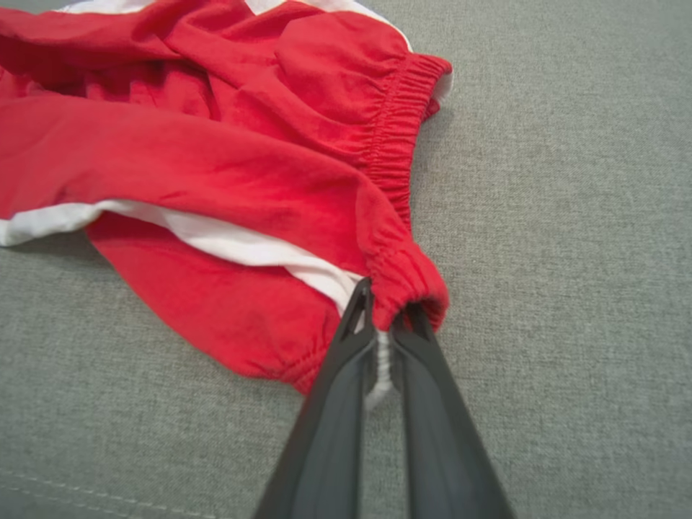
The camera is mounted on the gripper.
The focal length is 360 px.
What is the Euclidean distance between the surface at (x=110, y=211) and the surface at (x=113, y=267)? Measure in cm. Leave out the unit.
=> 2.5
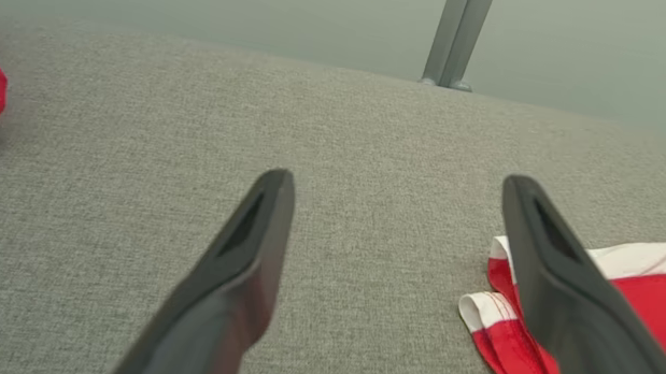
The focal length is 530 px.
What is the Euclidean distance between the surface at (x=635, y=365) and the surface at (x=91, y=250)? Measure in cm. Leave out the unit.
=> 23.2
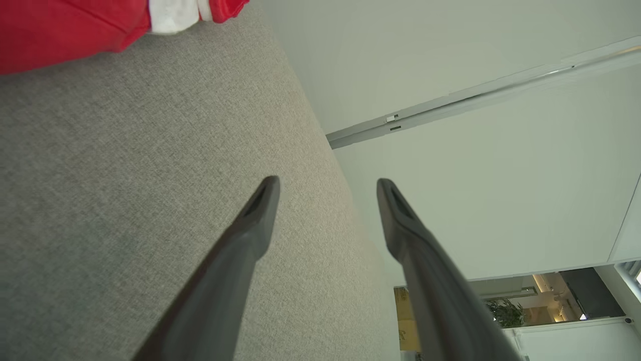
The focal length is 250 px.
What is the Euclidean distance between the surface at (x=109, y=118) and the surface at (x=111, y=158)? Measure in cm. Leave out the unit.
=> 2.1
